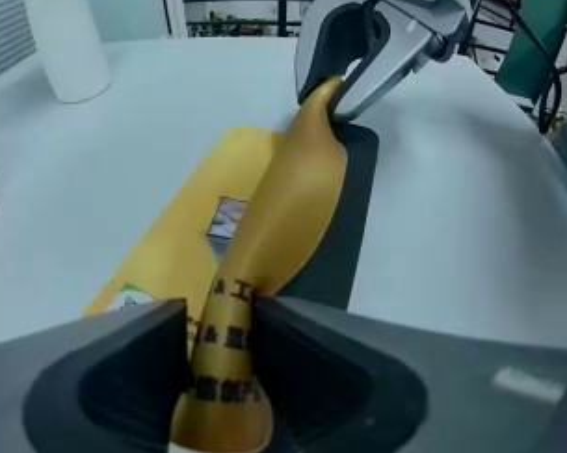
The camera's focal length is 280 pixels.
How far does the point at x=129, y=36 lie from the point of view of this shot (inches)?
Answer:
Depth: 52.3 in.
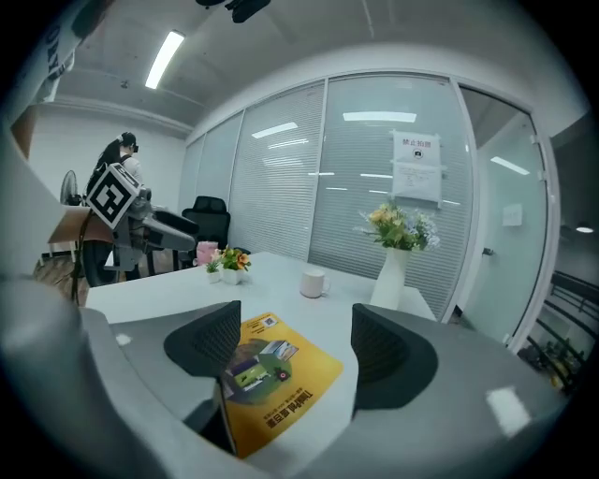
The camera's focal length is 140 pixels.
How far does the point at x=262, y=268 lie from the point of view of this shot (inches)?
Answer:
Depth: 27.5 in.
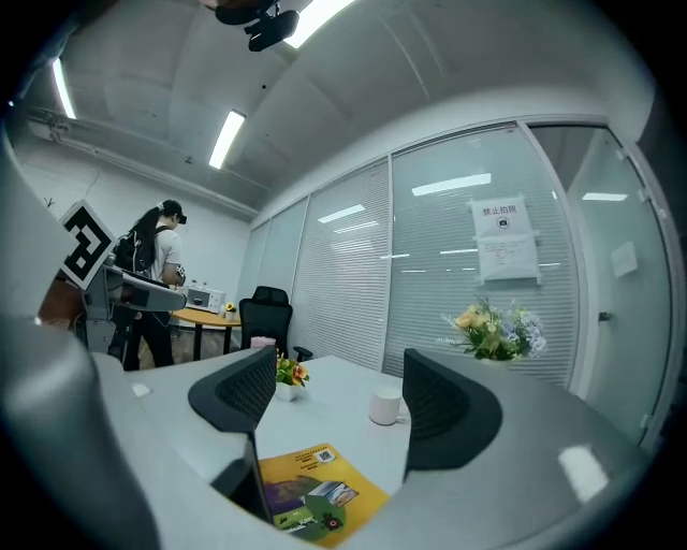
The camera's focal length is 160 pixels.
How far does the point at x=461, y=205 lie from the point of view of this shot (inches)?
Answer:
Depth: 31.7 in.
